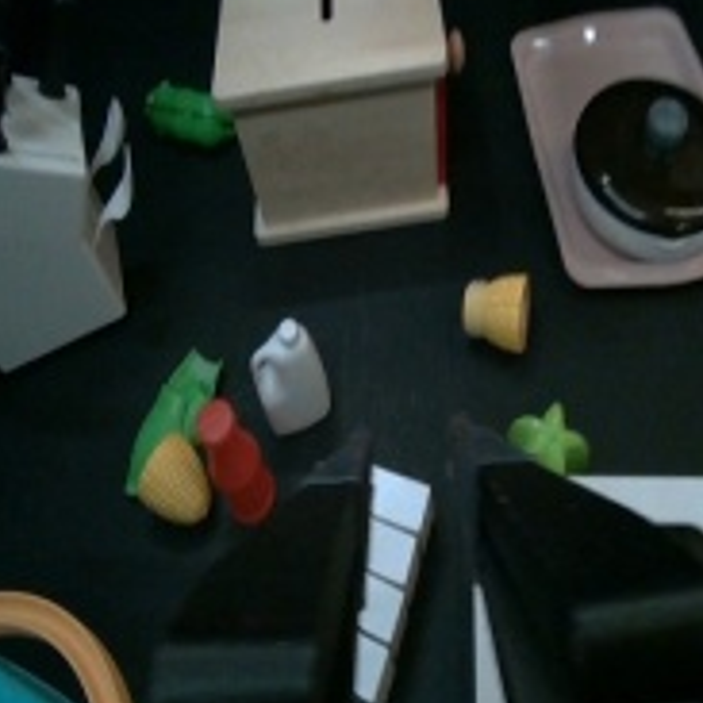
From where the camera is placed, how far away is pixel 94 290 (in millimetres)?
421

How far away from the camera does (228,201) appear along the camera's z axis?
1.590 ft

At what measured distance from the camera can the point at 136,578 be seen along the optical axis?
0.366 meters

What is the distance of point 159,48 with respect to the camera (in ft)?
1.895

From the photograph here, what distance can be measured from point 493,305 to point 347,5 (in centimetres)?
18.3

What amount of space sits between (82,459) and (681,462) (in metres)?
0.378

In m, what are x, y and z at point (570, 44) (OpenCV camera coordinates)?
(0.186, -0.196, 0.497)

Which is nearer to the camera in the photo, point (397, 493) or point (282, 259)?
point (397, 493)

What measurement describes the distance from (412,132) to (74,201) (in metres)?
0.218

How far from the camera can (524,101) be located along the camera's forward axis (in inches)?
18.58

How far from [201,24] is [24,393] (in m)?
0.305

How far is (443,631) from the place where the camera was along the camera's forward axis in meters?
0.328

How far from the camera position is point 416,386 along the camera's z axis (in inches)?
15.50

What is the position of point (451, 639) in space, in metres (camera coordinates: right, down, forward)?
(0.055, 0.118, 0.325)

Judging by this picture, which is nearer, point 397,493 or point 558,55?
point 397,493

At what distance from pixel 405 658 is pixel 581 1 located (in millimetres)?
450

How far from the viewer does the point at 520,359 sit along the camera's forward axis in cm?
39.0

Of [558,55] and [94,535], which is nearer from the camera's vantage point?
[94,535]

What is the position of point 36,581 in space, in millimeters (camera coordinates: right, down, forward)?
(-189, 104, 376)

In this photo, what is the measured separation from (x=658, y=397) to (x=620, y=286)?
6.4 centimetres

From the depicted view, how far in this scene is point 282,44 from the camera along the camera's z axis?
403 mm
